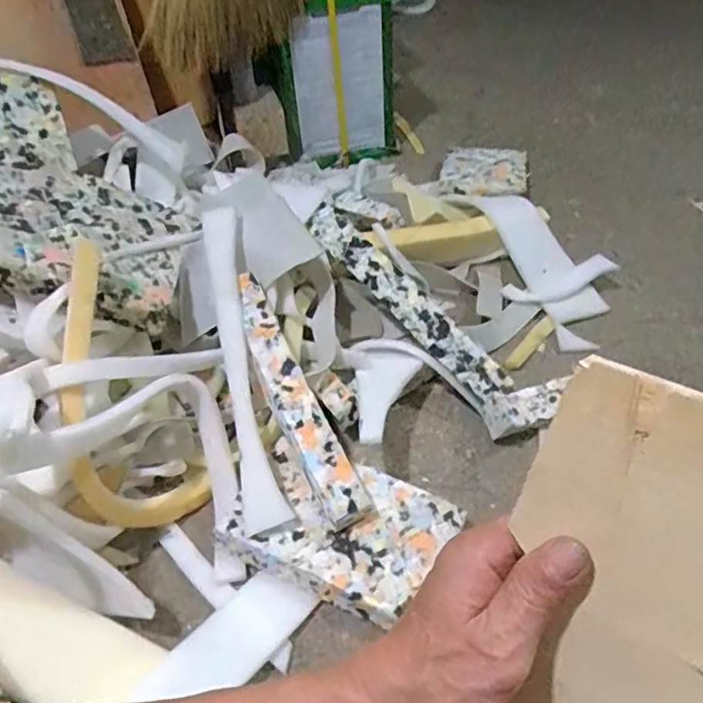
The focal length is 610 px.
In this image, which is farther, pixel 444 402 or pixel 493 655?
pixel 444 402

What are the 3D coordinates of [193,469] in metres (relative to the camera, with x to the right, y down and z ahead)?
(-0.178, 0.133, 0.689)

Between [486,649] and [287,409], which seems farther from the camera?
[287,409]

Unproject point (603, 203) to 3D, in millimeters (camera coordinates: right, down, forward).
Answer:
(461, -272, 1119)

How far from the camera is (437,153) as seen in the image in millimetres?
1319

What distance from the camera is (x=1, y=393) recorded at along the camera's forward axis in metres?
0.494

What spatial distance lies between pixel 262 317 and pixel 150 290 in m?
0.124

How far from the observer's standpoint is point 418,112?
1485 mm

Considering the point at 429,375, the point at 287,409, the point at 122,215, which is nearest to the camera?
the point at 287,409

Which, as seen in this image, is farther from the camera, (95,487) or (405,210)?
(405,210)

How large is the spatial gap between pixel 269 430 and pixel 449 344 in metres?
0.240

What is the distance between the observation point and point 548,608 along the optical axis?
258mm

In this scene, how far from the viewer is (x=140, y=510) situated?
2.088ft

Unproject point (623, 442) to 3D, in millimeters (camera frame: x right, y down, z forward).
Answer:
(109, 37, 244)

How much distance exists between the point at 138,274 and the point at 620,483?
558 millimetres

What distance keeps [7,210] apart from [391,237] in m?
0.499

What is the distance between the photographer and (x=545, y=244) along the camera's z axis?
92.6 cm

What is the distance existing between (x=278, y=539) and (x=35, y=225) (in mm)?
410

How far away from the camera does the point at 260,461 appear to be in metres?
0.646

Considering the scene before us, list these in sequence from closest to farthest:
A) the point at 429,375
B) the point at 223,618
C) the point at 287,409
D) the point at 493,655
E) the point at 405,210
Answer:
the point at 493,655, the point at 223,618, the point at 287,409, the point at 429,375, the point at 405,210

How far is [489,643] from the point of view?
0.833ft

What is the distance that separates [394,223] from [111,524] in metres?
0.565

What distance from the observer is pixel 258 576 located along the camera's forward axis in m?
0.600
